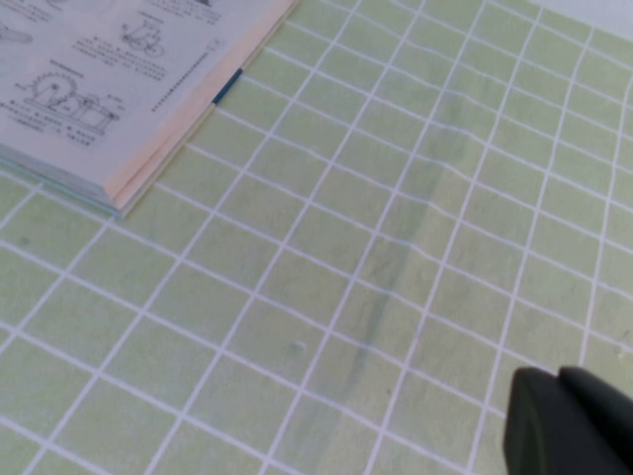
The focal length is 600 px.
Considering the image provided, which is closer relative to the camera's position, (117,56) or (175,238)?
(175,238)

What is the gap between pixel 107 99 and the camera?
15.01 inches

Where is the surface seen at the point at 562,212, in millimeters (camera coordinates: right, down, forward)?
(172, -27, 419)

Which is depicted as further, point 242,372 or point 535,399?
point 242,372

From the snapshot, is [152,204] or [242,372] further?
[152,204]

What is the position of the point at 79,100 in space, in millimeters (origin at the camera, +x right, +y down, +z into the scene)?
(-146, -94, 377)

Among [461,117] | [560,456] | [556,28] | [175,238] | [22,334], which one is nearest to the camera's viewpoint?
[560,456]

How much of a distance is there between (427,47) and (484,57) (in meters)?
0.048

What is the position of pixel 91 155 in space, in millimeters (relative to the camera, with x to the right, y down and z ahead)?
(-130, -55, 353)

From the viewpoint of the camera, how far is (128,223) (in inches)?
13.55

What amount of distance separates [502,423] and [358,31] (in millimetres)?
317

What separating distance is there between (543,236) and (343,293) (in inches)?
5.97

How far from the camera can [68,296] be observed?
1.028ft

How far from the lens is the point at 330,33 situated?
47.3 cm

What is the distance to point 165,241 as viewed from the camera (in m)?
0.342

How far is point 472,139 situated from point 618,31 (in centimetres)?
21.7

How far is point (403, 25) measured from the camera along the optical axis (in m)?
0.497

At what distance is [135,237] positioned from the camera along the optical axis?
1.115ft

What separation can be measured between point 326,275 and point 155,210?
0.353 feet

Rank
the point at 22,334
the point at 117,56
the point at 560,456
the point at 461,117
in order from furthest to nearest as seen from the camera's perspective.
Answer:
the point at 461,117 → the point at 117,56 → the point at 22,334 → the point at 560,456

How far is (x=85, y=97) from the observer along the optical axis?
0.379 m

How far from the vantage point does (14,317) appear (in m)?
0.302

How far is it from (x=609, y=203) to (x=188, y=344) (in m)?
0.314
